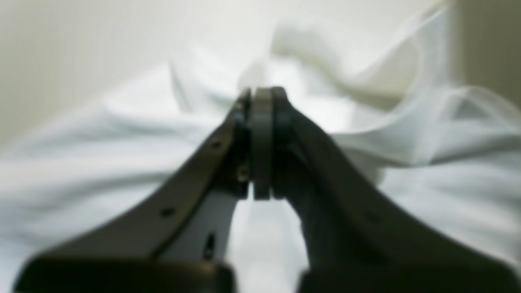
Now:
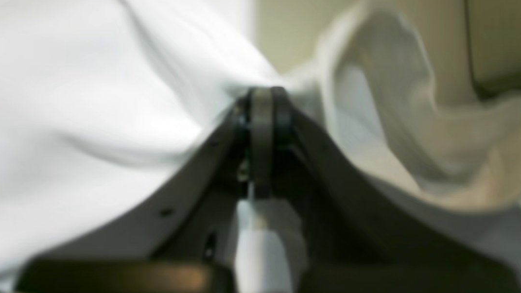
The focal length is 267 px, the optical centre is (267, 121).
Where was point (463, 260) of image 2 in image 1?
on the gripper
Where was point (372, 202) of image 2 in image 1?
on the gripper
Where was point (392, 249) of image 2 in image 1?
on the gripper
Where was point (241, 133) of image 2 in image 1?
on the gripper
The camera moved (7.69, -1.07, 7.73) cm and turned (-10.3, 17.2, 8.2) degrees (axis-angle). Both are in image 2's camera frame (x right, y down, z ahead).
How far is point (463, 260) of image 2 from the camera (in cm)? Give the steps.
In image 1: it moves with the camera, so can't triangulate
Depth by eye: about 4.7 cm
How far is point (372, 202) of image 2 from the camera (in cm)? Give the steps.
In image 1: it moves with the camera, so can't triangulate
Depth by eye: about 6.1 cm
